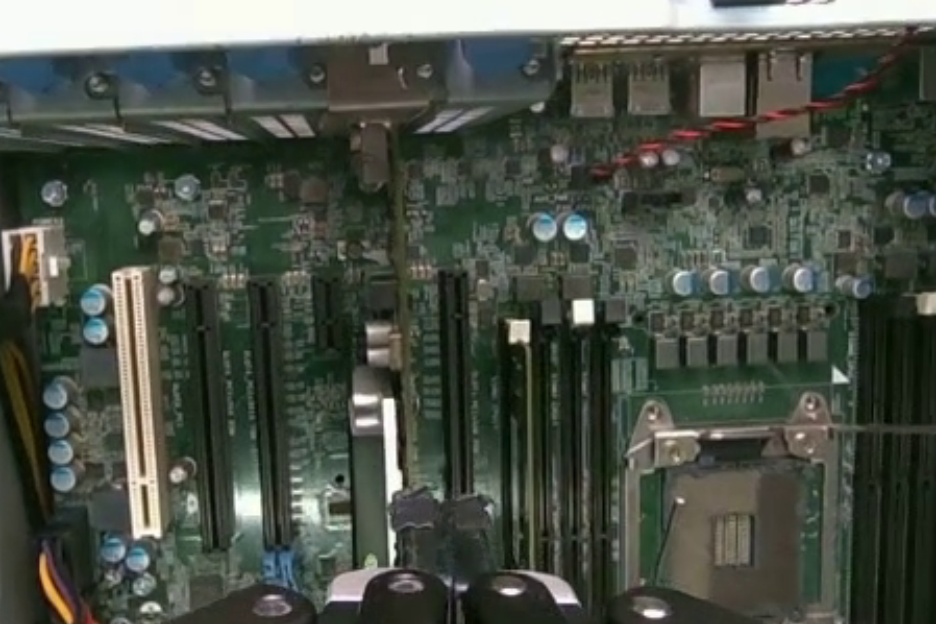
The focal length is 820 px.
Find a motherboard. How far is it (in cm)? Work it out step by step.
Pixel: (553, 337)
Edge pixels: (40, 348), (899, 348)
Apparent size = 899 - 40 = 859 px
Real size ≈ 28.9 cm
Depth = focal length * real size / apparent size = 820 * 28.9 / 859 = 27.6 cm
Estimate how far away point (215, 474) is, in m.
0.27
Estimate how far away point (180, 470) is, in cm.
26.5
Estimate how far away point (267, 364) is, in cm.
26.9
